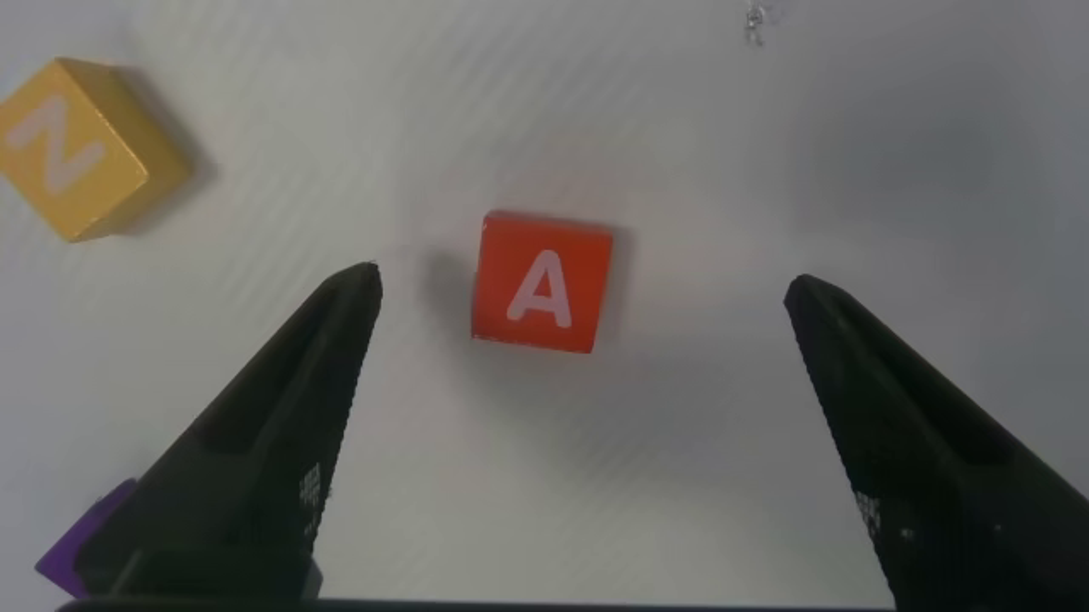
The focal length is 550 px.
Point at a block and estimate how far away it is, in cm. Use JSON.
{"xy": [541, 283], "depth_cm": 12.9}
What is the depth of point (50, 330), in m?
0.150
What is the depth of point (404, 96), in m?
0.132
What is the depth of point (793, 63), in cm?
12.9
